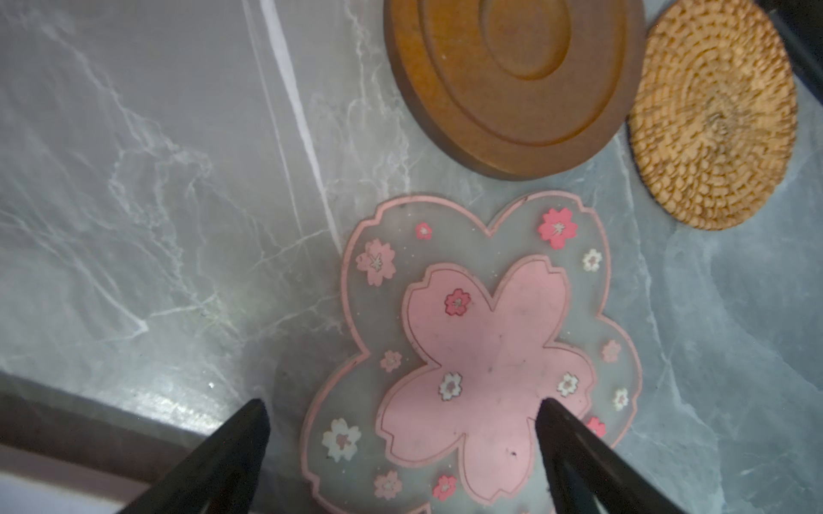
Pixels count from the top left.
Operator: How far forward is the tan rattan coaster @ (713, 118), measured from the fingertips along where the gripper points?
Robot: Roughly 9.0cm.
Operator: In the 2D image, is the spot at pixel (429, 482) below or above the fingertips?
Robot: The spot at pixel (429, 482) appears below the fingertips in the 2D image.
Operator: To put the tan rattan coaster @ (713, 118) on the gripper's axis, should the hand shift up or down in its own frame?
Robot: You'd move up.
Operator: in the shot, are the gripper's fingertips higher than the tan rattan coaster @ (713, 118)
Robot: No.
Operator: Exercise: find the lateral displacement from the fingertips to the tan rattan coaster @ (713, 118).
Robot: Looks like 15.5cm to the right.
